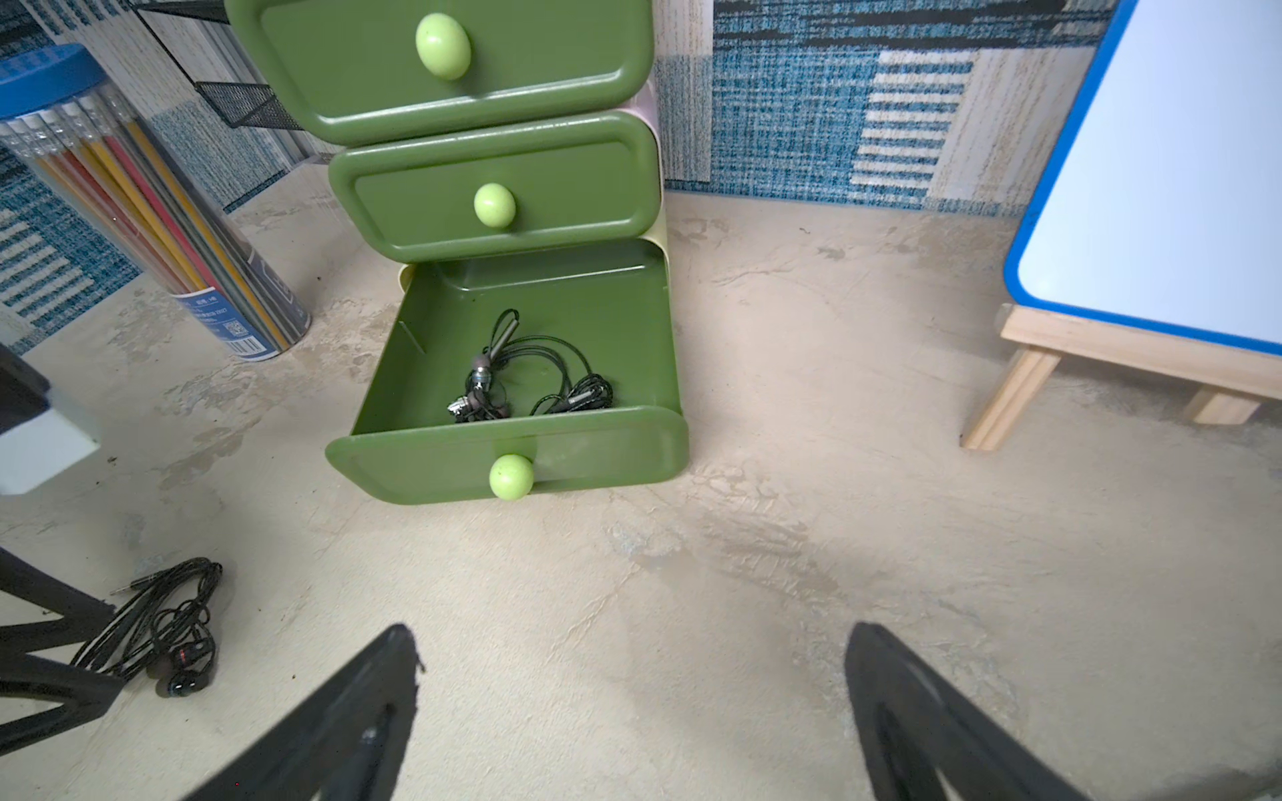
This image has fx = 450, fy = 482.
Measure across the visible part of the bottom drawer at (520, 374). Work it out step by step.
Real size ≈ 20.8 cm
Edge pixels: (368, 393), (673, 356)
Apparent size = √((673 - 368)² + (393 - 356)²) = 307 px
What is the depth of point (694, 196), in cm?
47.3
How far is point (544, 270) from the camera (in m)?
0.407
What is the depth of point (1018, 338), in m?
0.214
